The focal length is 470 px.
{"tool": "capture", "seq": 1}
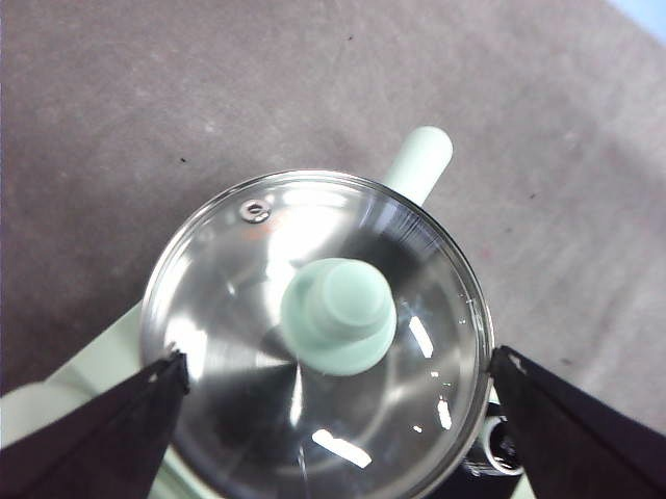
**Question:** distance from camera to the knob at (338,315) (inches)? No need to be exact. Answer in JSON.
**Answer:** {"estimate_in": 7}

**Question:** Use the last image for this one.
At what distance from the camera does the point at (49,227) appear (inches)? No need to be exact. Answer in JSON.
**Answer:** {"estimate_in": 13}

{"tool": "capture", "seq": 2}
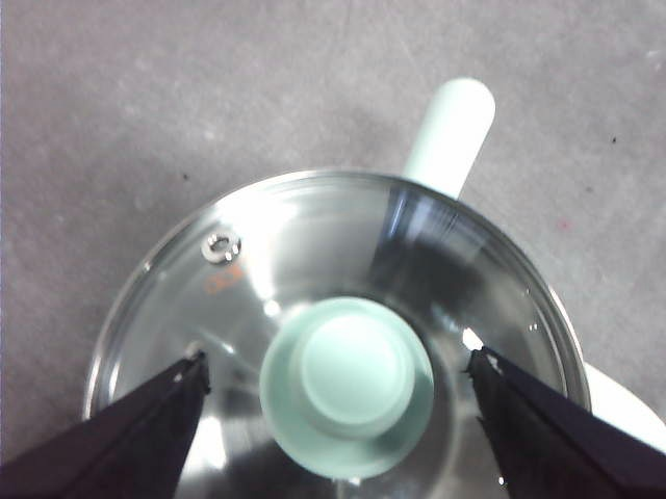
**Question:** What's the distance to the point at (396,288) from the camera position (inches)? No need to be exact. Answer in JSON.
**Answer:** {"estimate_in": 7}

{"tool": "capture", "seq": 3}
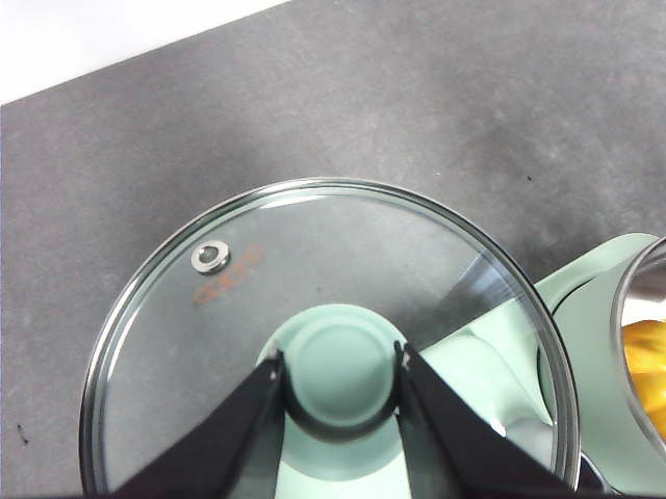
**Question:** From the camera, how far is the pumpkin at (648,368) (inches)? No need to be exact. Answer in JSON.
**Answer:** {"estimate_in": 11}

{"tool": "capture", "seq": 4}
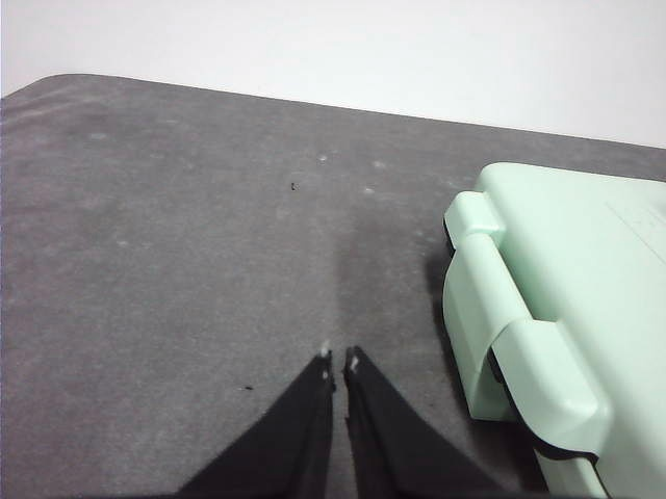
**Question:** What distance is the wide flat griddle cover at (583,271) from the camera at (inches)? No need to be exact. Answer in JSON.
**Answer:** {"estimate_in": 9}

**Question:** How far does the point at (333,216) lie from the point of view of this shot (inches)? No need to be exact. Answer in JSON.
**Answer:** {"estimate_in": 17}

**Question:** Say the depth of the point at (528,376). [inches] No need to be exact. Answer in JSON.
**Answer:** {"estimate_in": 7}

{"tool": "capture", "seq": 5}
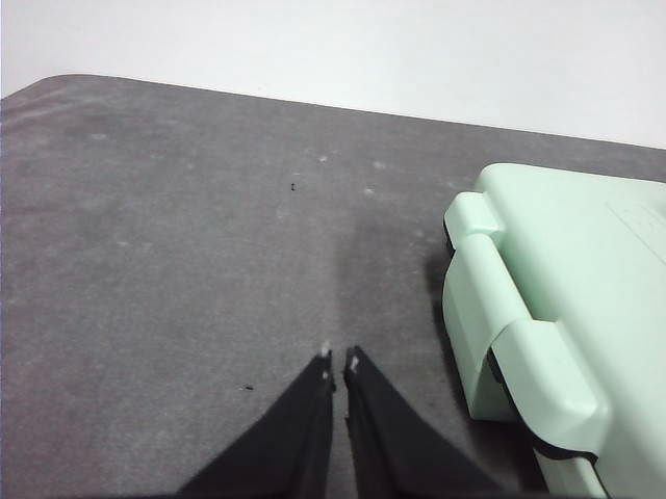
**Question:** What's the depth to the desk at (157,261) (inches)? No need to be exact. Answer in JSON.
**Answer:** {"estimate_in": 13}

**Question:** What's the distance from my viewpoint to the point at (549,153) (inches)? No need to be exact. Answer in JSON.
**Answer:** {"estimate_in": 25}

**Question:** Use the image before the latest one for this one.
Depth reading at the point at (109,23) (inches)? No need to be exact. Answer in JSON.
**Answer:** {"estimate_in": 24}

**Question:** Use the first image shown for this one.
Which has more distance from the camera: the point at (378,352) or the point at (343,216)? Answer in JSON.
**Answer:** {"estimate": "point at (343,216)"}

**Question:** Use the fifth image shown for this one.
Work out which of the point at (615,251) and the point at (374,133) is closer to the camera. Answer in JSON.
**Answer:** {"estimate": "point at (615,251)"}

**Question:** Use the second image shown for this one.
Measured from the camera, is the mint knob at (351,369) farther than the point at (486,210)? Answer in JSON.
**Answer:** {"estimate": false}

